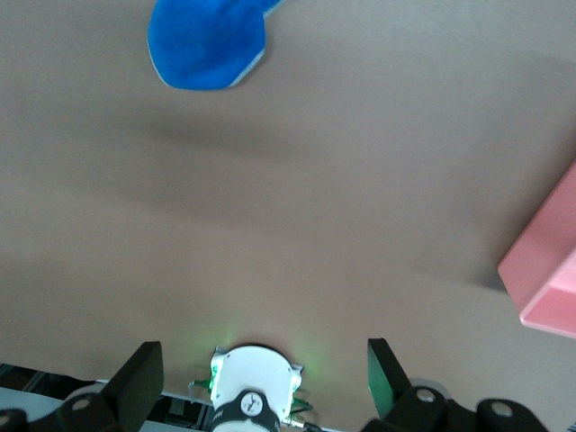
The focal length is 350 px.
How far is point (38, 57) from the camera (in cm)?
44.4
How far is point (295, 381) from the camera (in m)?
0.700
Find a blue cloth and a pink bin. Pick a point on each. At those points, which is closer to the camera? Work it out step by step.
Blue cloth: pixel (204, 42), depth ≈ 37.8 cm
Pink bin: pixel (536, 270), depth ≈ 46.2 cm
Comparison: 37.8 < 46.2
Answer: blue cloth
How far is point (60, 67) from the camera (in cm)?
44.7
